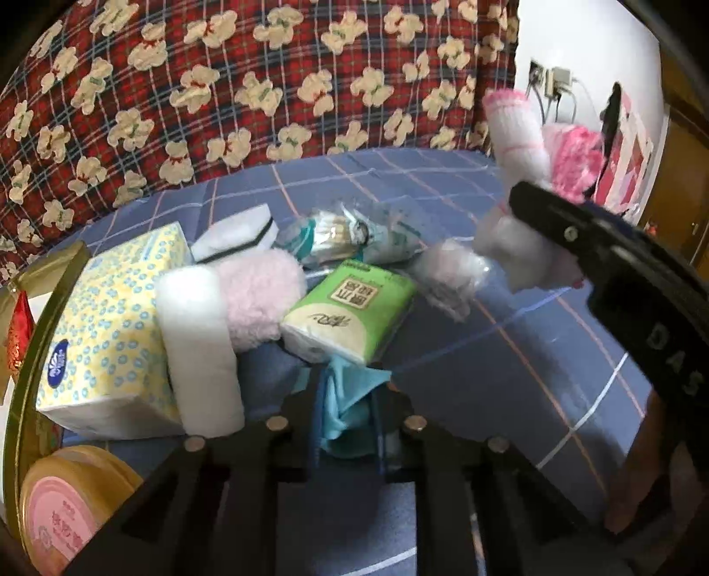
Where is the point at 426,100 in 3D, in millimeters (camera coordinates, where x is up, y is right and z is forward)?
(380, 149, 388)

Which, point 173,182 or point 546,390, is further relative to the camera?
point 173,182

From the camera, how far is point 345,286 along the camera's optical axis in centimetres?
15.3

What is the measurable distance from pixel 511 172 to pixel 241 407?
0.167 meters

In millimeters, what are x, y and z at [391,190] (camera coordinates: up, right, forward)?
(137, 55, 309)

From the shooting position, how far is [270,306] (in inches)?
5.43

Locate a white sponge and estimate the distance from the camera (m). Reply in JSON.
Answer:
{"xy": [234, 234], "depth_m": 0.177}

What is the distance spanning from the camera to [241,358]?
147 millimetres

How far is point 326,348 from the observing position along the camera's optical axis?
0.417ft

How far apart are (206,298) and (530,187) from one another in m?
0.151

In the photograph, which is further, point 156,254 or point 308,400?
point 156,254

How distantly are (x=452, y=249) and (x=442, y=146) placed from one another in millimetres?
427

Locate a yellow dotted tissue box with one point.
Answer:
[106,328]

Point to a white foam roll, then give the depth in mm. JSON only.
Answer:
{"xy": [199, 349], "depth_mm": 106}

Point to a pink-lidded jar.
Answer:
(61, 509)

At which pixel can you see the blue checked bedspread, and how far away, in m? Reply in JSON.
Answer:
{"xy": [509, 354], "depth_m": 0.152}

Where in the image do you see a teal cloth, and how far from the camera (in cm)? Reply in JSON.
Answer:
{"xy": [349, 401], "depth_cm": 9.7}

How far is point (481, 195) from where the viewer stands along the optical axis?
323mm

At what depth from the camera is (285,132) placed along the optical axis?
14.34 inches

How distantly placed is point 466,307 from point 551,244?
0.321 ft

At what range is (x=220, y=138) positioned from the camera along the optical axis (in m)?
0.325

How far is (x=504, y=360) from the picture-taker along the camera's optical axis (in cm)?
15.0

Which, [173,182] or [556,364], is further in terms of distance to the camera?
[173,182]
